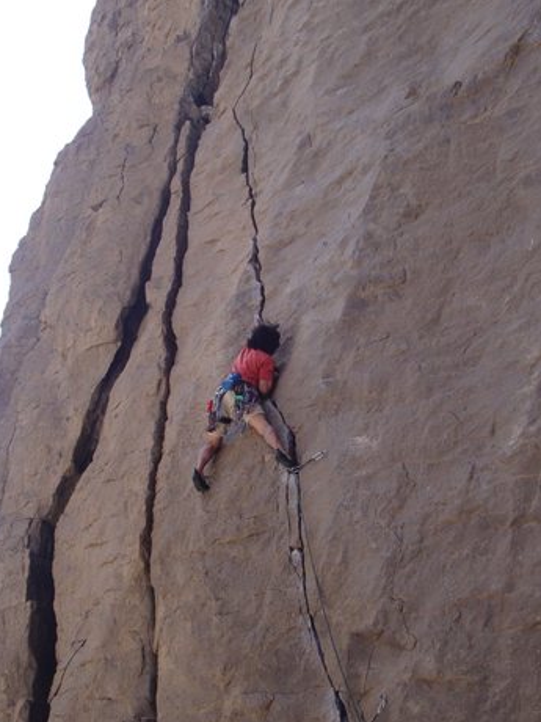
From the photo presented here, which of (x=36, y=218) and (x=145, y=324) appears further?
(x=36, y=218)

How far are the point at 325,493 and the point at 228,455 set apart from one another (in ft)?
3.47

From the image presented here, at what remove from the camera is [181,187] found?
9353mm

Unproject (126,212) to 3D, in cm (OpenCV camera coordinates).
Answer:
(-157, -162, 986)

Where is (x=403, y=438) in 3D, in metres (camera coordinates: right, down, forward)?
(0.83, 0.48, 5.65)

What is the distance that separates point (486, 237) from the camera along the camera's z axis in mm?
5871

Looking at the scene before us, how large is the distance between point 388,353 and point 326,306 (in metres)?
0.78

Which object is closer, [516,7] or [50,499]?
[516,7]

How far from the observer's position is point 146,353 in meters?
8.46

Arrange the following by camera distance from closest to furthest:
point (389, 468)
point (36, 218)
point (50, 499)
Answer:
point (389, 468) → point (50, 499) → point (36, 218)

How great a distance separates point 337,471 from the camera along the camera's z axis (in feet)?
19.4

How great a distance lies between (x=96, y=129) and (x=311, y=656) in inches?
314

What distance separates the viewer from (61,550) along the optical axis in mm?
8267

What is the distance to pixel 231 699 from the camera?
19.0ft

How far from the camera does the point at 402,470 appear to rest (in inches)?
219

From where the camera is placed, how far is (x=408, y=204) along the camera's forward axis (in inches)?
255

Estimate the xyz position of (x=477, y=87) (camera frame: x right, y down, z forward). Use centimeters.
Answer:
(147, -195, 642)

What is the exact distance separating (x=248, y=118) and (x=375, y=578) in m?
5.15

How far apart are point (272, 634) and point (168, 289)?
3.92 m

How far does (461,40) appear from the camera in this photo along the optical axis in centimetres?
688

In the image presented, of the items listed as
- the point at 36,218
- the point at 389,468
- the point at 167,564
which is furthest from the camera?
the point at 36,218

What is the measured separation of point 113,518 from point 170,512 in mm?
835
